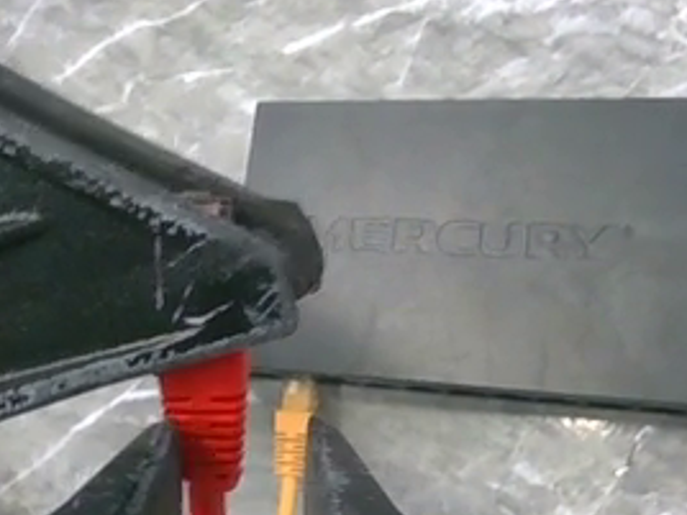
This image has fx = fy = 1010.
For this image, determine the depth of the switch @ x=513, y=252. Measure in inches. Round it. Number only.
13
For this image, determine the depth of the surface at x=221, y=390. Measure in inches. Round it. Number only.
6
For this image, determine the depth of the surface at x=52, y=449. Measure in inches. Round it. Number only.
15
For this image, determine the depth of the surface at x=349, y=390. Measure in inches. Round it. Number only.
14
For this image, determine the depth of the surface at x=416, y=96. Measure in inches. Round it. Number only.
15
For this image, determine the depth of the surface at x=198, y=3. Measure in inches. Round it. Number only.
17
